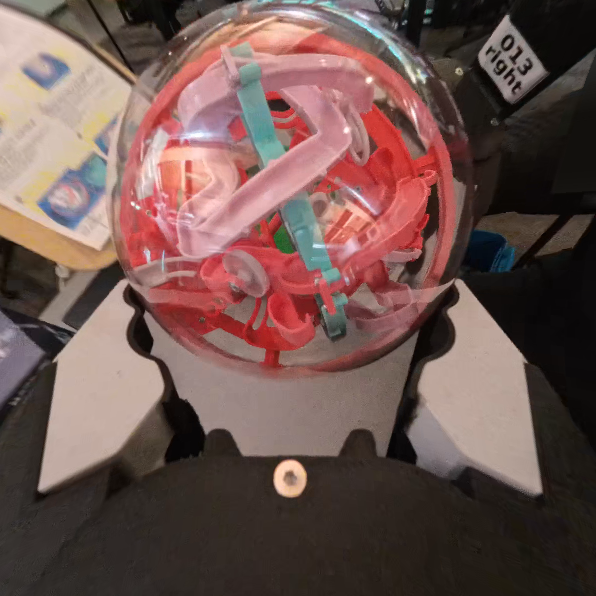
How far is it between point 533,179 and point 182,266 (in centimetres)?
38.3

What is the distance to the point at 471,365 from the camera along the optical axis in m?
0.078

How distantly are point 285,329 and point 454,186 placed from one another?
7.6cm

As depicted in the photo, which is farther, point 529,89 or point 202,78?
point 529,89

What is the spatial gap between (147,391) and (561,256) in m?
0.628

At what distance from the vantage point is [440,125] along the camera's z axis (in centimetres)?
8.9

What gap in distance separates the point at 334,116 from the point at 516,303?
49.2cm

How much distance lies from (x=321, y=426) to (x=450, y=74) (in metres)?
0.398

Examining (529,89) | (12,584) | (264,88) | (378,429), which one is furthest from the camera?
(378,429)

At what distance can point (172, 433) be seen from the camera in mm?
72

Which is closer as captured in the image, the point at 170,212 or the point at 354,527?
the point at 354,527

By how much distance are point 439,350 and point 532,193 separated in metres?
0.348

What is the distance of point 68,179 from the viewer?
38.0cm

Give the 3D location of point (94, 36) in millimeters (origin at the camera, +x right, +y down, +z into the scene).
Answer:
(-3003, -3827, 3767)

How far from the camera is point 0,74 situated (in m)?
0.356

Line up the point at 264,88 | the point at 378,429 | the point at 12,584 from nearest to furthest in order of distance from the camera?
the point at 12,584
the point at 264,88
the point at 378,429

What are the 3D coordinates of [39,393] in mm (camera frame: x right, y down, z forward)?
(-66, 24, 68)

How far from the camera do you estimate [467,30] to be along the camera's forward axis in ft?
6.613

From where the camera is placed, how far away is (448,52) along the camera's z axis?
1.811 meters

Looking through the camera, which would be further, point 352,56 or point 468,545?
point 352,56

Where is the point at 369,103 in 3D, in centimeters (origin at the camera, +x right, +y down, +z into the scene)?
(2.2, -6.2, 8.5)

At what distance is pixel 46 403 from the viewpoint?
0.214 ft

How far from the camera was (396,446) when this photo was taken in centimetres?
38.1
